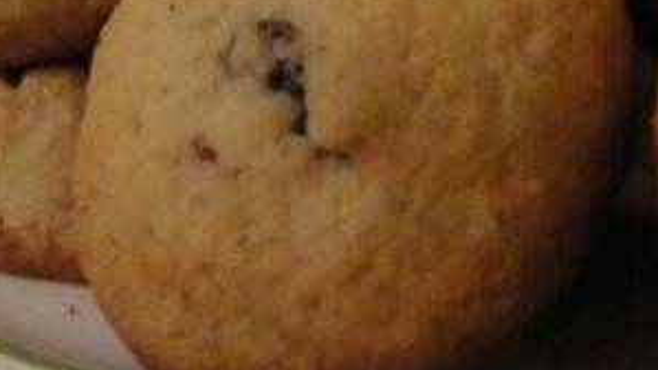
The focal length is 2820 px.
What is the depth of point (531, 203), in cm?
27.1
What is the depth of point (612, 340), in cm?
29.3
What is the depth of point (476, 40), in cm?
26.9
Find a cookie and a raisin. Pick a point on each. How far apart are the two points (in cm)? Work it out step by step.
Cookie: at (353, 122), depth ~ 26.6 cm
Raisin: at (284, 67), depth ~ 26.9 cm
Difference in the image plane ~ 0.9 cm
Depth difference = 26.9 - 26.6 = 0.3 cm
Distance = sqrt(difference in the image plane**2 + depth difference**2) = sqrt(0.9**2 + 0.3**2) = 0.9 cm
